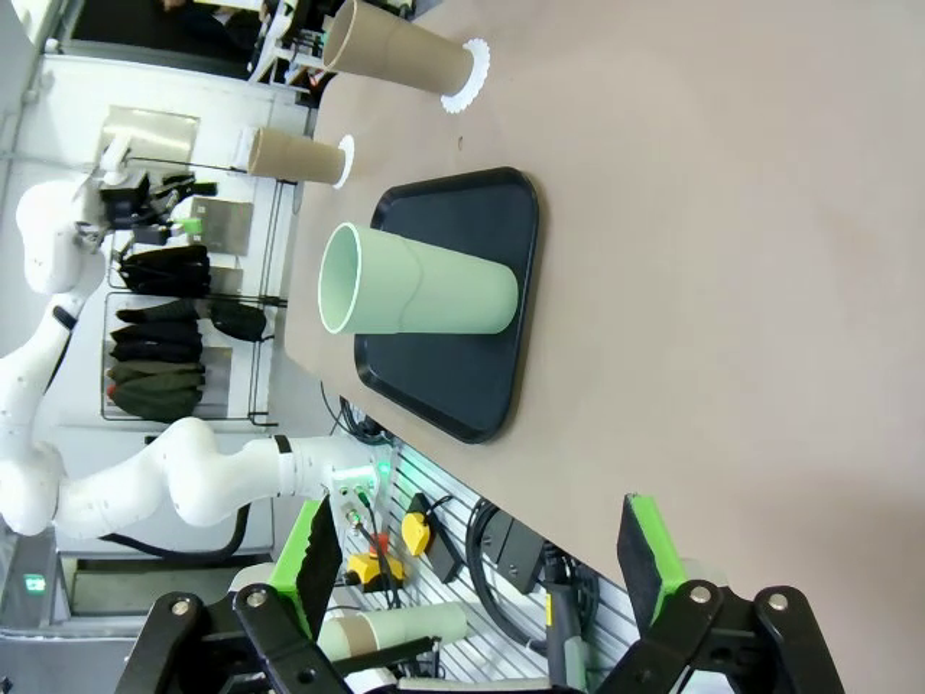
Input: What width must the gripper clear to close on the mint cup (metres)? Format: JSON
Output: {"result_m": 0.074}
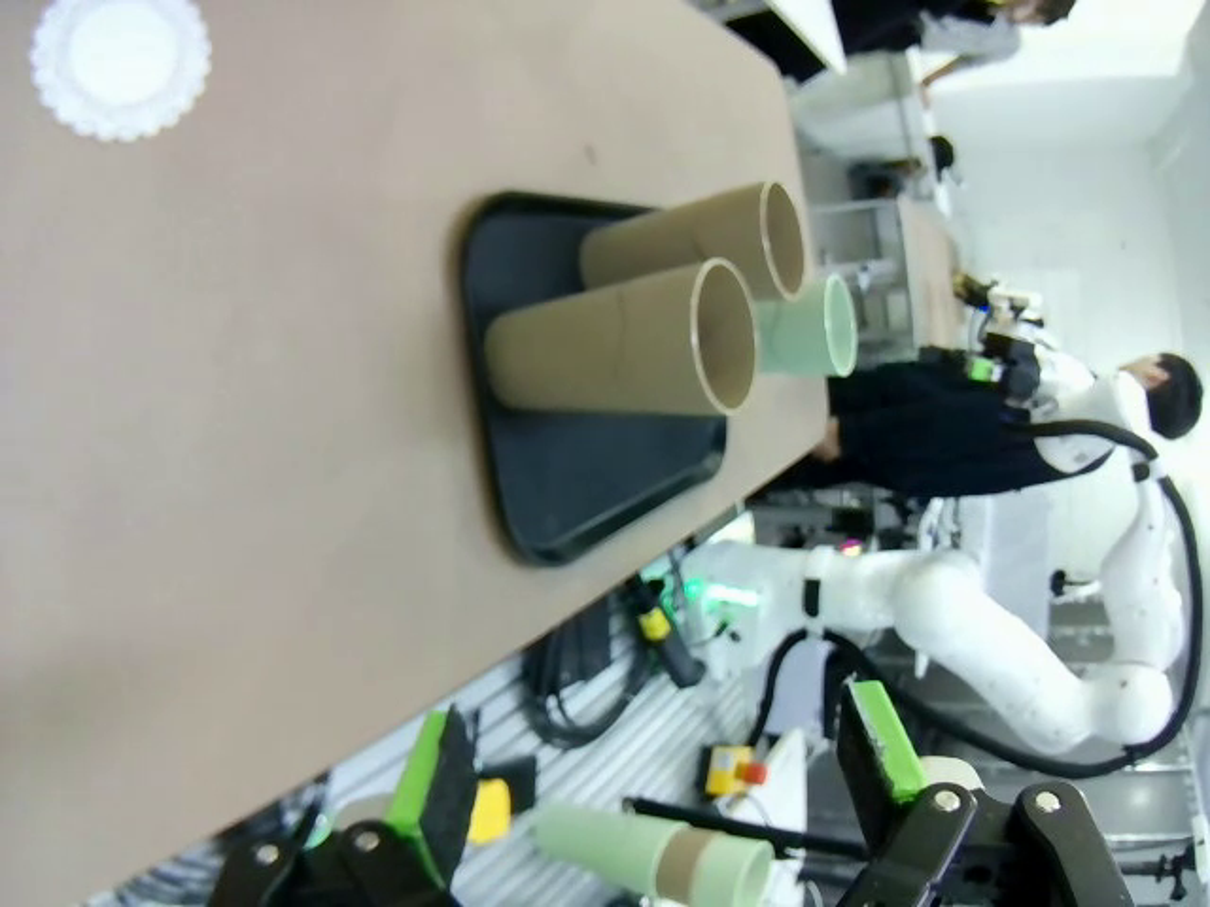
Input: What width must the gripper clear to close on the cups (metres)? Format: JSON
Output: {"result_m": 0.074}
